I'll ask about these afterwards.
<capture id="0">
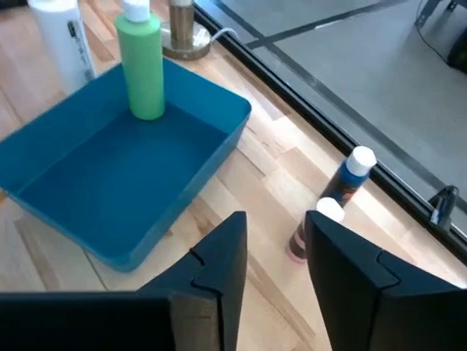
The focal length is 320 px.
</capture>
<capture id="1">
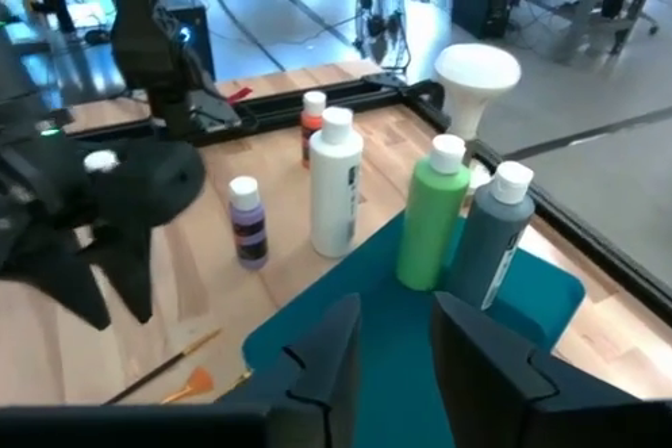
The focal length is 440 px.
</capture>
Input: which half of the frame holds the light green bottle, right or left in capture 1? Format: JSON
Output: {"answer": "right"}
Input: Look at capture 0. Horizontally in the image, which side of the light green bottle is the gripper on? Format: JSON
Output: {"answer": "right"}
